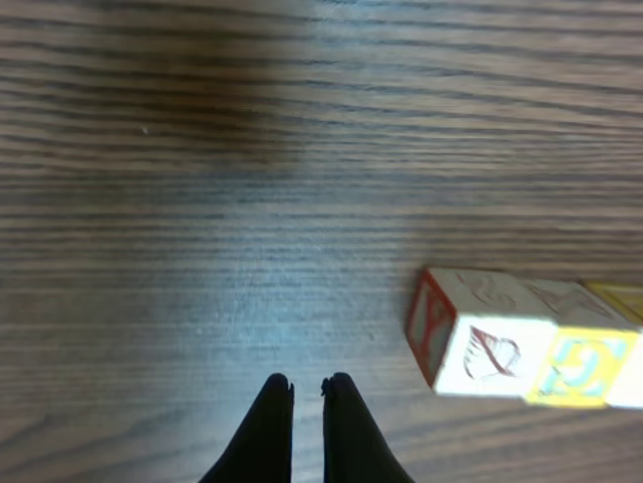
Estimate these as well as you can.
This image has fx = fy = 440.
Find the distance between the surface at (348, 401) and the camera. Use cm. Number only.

7.9

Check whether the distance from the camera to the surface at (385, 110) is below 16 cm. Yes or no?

Yes

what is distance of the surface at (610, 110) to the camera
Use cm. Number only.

13.4

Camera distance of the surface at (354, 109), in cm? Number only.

12.4

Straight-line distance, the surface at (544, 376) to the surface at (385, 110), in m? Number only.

0.094

